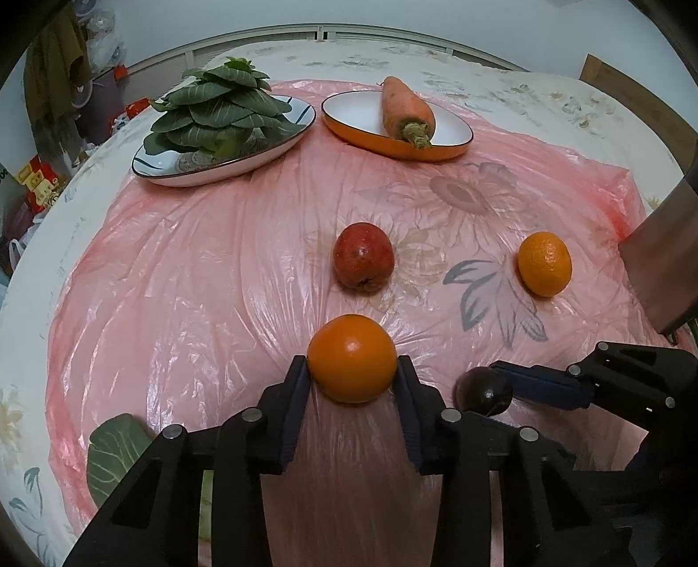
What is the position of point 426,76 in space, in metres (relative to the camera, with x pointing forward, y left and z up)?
(0.477, -0.177, 0.483)

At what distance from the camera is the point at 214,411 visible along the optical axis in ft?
0.31

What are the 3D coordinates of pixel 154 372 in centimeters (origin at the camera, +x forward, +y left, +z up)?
(9.7, 8.9, -4.0)

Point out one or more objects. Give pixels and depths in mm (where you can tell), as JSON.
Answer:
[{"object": "loose green leaf", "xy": [113, 455]}, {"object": "pink plastic sheet", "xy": [171, 270], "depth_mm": 129}, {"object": "striped plate", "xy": [260, 157], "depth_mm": 182}, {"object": "oval orange dish", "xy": [348, 128], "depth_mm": 220}, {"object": "red apple", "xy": [364, 256], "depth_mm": 125}, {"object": "carrot", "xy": [406, 113], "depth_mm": 201}]

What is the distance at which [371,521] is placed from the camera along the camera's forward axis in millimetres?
79

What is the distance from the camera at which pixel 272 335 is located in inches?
4.65

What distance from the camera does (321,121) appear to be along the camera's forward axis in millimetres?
252

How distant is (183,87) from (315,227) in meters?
0.16

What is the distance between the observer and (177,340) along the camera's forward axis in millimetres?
107

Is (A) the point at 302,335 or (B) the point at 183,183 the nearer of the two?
(A) the point at 302,335

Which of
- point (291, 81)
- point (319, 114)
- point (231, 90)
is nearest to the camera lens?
point (231, 90)

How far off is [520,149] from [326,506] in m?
0.41

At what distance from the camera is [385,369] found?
0.329ft

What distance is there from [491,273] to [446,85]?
52.8 centimetres

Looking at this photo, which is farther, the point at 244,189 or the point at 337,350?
the point at 244,189

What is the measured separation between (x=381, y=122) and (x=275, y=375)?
26.6 cm

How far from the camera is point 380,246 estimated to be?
12.8 centimetres

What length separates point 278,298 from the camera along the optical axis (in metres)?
0.13
